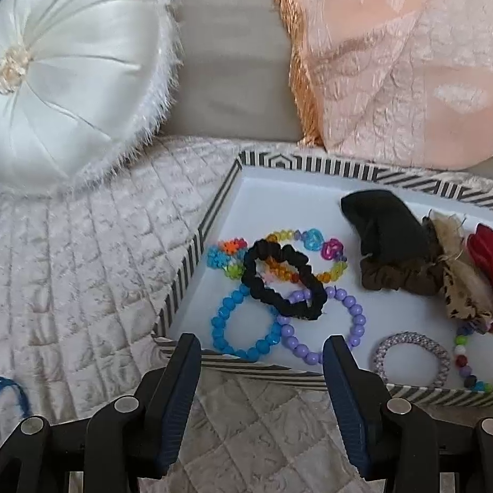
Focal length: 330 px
Question: In photo terms, if a rope tied to the red bow is pulled leftwards, does the red bow move away from the centre or toward the centre? Format: JSON
Answer: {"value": "toward the centre"}

Question: Which vertical rule-of-thirds line is the white round cushion at pixel column 73, row 58 farther from: left or right? Format: JSON
Answer: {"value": "right"}

Question: If motion from the black scrunchie's position to the red bow's position continued one more equal step, would it end up to the left or right of the red bow? Format: JSON
Answer: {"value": "right"}

